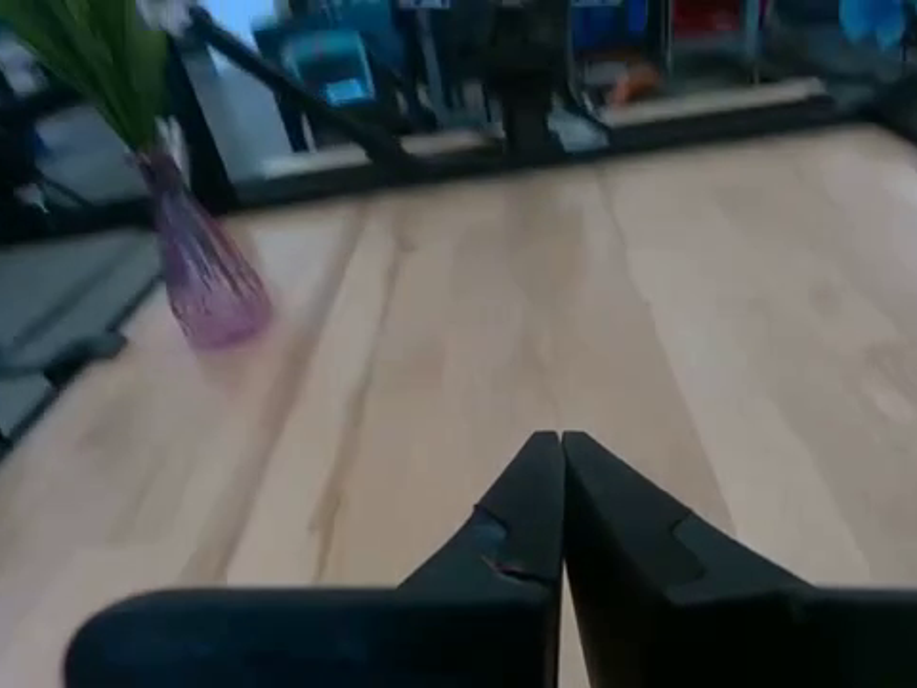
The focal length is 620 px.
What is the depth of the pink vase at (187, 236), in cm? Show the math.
Real size ≈ 14.2 cm
Edges: (146, 154), (240, 342)
Apparent size = √((240 - 146)² + (342 - 154)²) = 210 px
Depth = focal length × real size / apparent size = 620 × 14.2 / 210 = 41.9 cm
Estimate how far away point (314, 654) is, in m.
0.04
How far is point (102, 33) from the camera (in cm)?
34.5
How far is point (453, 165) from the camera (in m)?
0.67
